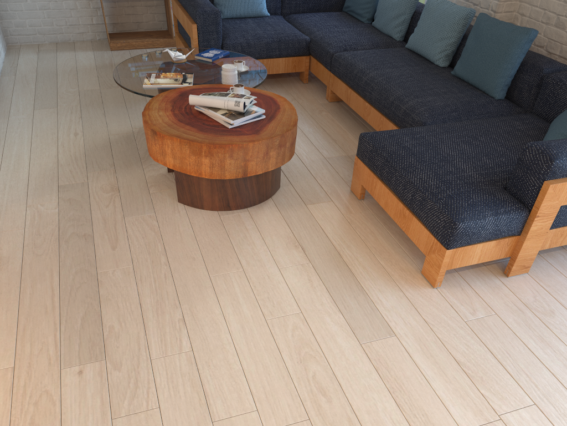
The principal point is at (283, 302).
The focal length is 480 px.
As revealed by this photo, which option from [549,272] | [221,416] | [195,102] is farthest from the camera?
[195,102]

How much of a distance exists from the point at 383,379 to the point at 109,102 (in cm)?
338

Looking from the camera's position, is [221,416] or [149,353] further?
[149,353]

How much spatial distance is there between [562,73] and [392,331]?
2.09m

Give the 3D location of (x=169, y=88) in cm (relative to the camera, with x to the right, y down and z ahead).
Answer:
(-75, -140, 316)

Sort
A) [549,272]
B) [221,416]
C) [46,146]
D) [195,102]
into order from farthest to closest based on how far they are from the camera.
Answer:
[46,146], [195,102], [549,272], [221,416]

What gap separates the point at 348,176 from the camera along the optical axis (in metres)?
3.22

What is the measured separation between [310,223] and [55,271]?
1.39 metres

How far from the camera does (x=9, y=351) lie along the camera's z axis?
6.63ft

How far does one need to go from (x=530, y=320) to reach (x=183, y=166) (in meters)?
1.94

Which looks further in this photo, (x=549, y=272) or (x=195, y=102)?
(x=195, y=102)

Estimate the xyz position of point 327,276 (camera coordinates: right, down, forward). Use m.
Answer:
(0.22, -0.13, 2.45)

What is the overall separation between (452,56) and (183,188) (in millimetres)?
2339

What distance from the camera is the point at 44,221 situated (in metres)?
2.73

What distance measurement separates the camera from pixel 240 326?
2175 millimetres

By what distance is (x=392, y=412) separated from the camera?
1863mm

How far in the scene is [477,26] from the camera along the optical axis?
330cm

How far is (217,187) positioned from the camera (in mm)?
2748

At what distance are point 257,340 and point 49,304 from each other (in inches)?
39.1

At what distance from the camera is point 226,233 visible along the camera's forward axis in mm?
2694

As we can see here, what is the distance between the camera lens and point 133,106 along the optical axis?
3.97 metres

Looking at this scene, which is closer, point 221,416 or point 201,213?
point 221,416

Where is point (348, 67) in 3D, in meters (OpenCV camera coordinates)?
(0.50, -1.81, 3.73)
